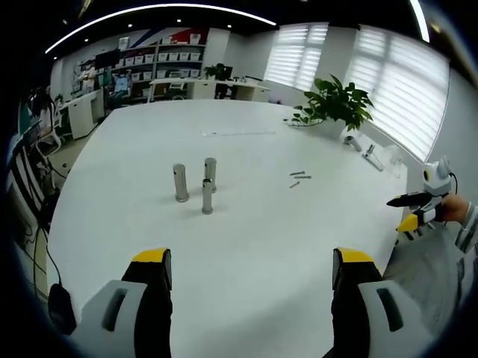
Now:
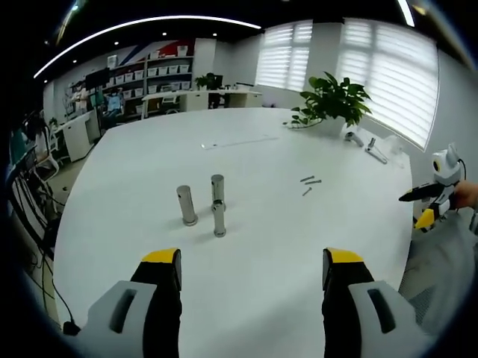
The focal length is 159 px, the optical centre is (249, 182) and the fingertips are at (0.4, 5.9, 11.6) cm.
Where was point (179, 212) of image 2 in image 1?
[173, 188]
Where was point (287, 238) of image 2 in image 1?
[270, 223]
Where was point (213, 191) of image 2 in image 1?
[205, 172]
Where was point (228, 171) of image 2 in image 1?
[223, 158]
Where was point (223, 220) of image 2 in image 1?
[211, 199]
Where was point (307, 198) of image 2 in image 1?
[294, 191]
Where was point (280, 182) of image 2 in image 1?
[271, 173]
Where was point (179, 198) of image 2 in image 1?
[174, 175]
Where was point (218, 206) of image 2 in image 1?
[207, 185]
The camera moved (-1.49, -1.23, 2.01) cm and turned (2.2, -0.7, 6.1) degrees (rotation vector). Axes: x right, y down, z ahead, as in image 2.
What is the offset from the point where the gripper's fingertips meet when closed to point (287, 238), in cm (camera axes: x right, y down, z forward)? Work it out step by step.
Same point in image 1: (270, 223)
Lens distortion: too large to triangulate
Depth by eye ≈ 23.0 cm
Right of the camera ≈ 5.9 cm
Down from the camera ≈ 8.7 cm
From the fingertips = (right, down, depth) - fingertips = (5.9, 8.7, 23.0) - (0.4, 5.9, 11.6) = (5.5, 2.8, 11.4) cm
Between the fingers? no
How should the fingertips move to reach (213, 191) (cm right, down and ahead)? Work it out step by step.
Same point in image 1: (205, 172)
Lens distortion: small
Without the rotation = (205, 172) rotated by (-2.2, 0.7, -6.1) degrees = (207, 183)
Parallax in y = 183 - 191 = -8 px, too small to triangulate
Depth by eye ≈ 23.9 cm
Right of the camera ≈ -5.6 cm
Down from the camera ≈ 1.4 cm
From the fingertips = (right, down, depth) - fingertips = (-5.6, 1.4, 23.9) - (0.4, 5.9, 11.6) = (-6.0, -4.5, 12.3) cm
Between the fingers? no
